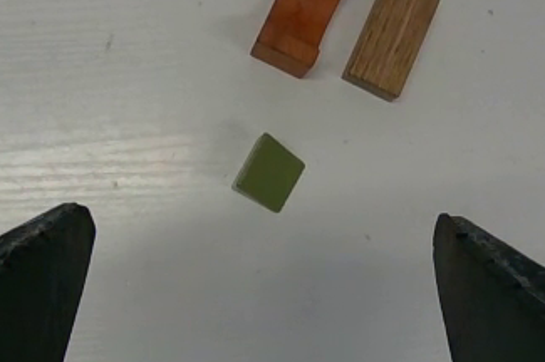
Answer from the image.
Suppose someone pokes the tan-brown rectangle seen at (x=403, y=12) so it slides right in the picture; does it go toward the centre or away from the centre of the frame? away from the centre
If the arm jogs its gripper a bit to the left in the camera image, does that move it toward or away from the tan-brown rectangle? away from
